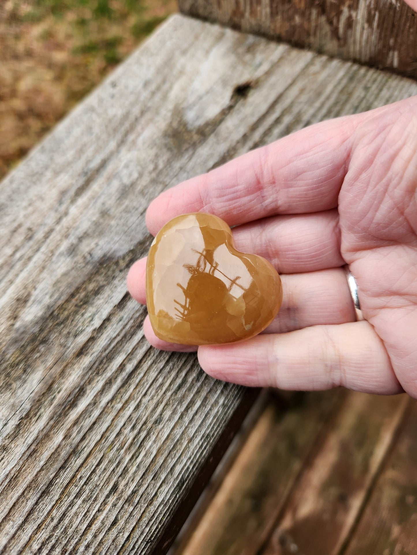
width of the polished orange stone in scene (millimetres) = 42
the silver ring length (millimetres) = 19
